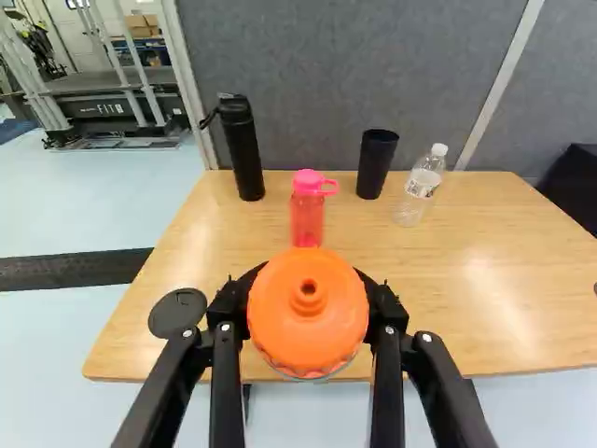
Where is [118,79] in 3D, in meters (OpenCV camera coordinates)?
(-2.063, -1.678, 2.372)

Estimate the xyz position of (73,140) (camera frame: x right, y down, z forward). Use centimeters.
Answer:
(-281.0, -111.8, 260.2)

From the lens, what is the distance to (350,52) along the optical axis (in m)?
0.566

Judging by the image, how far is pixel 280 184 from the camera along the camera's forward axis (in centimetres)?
69.5

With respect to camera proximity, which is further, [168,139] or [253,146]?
[168,139]

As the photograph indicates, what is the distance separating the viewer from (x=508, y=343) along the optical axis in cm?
35.7

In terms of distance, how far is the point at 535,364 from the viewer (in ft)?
1.089

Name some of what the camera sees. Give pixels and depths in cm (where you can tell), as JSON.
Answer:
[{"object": "black bottle", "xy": [244, 154], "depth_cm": 53.8}, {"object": "clear bottle", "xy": [420, 191]}, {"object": "black disc", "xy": [178, 313], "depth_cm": 38.3}, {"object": "pink bottle", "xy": [307, 219], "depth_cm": 42.8}, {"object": "black cup", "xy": [378, 163], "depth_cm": 56.0}, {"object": "worktop", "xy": [485, 262], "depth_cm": 47.8}]

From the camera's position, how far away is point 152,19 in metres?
3.968

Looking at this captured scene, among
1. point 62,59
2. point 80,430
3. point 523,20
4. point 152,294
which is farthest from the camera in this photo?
point 62,59

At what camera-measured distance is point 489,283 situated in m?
0.440

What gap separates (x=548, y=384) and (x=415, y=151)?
1.114 metres

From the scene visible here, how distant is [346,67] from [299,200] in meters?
0.440

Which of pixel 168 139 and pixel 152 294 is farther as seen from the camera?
pixel 168 139

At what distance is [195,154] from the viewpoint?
7.999 ft

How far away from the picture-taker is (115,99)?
2.222 metres

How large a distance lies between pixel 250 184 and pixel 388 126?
1.516ft

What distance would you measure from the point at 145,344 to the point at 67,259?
63.34 inches
